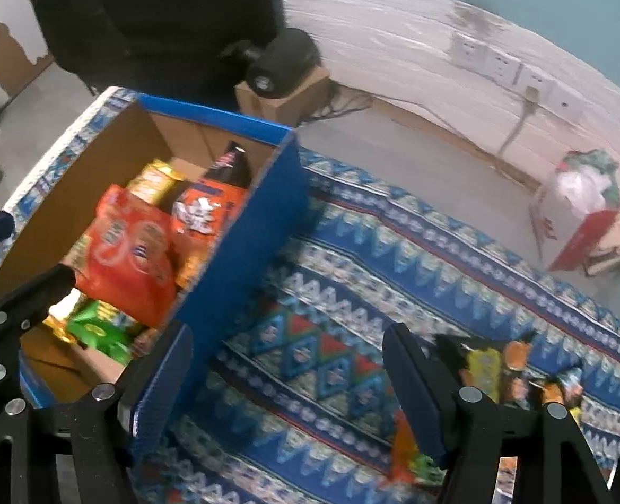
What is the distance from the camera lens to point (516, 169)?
2.450ft

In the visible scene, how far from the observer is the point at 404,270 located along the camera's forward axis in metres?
0.307

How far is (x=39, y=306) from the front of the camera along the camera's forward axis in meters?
0.103

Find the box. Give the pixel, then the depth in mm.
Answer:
(247, 231), 243 mm

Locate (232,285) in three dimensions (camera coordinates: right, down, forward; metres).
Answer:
(-0.062, 0.027, 0.257)

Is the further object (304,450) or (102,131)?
(102,131)

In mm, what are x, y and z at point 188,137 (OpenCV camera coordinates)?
(-140, -133, 343)

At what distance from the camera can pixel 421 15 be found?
570 millimetres

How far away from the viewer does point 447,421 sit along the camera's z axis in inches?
2.64

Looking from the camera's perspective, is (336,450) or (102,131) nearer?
(336,450)

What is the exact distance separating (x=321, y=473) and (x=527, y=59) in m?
0.797

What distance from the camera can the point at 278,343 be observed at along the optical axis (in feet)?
0.914

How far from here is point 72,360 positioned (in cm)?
28.3

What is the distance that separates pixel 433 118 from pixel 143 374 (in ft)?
3.046

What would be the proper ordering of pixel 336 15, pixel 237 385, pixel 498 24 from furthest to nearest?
pixel 336 15
pixel 498 24
pixel 237 385

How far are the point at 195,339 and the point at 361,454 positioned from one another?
0.175 meters

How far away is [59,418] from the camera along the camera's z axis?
59 mm

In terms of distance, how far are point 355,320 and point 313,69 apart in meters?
0.827
